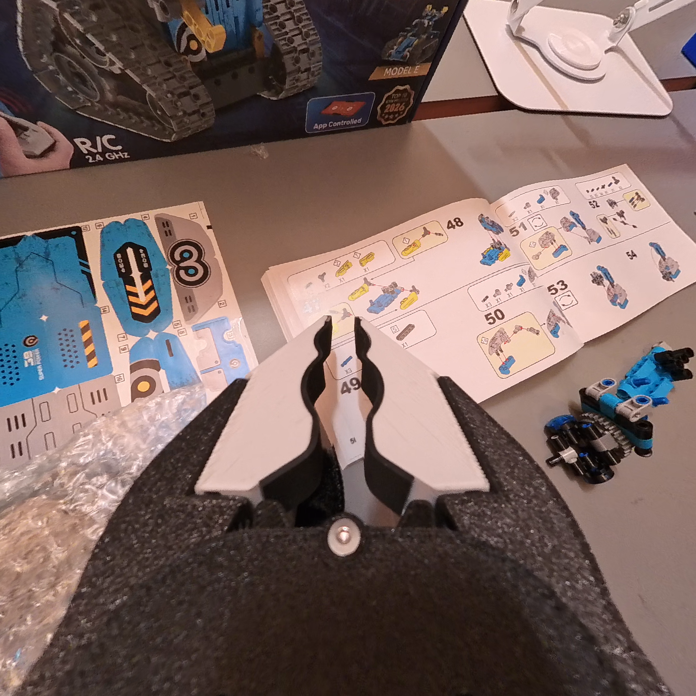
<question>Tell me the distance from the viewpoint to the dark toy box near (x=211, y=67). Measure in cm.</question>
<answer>16.1 cm</answer>
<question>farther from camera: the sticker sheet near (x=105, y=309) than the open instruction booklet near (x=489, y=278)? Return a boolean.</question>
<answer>False</answer>
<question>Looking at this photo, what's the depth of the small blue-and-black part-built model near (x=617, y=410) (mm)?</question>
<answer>162 mm</answer>
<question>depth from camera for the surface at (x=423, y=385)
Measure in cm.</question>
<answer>9.1 cm</answer>
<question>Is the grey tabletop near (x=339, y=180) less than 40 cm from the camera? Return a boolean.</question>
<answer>True</answer>
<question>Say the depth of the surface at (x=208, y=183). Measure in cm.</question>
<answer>20.0 cm</answer>
